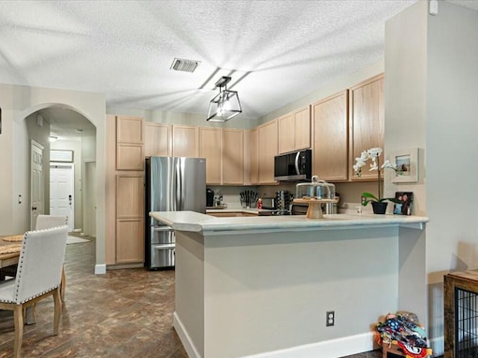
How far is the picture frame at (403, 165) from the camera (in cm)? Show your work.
Opposite edges: (405, 150), (405, 183)
Real size ~ 25.3 cm
Size in pixels = 183 - 150 = 33 px
Focal length ~ 290 px
Distance from the camera = focal length * real size / size in pixels = 290 * 25.3 / 33 = 222.3 cm
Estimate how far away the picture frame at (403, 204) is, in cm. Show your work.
Opposite edges: (402, 191), (402, 214)
Real size ~ 17.8 cm
Size in pixels = 214 - 191 = 23 px
Distance from the camera = focal length * real size / size in pixels = 290 * 17.8 / 23 = 224.4 cm
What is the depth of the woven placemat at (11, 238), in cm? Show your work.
Opposite edges: (2, 239), (23, 237)
Real size ~ 21.0 cm
Size in pixels = sqrt((23 - 2)**2 + (239 - 237)**2) = 21 px
Distance from the camera = focal length * real size / size in pixels = 290 * 21.0 / 21 = 290.0 cm
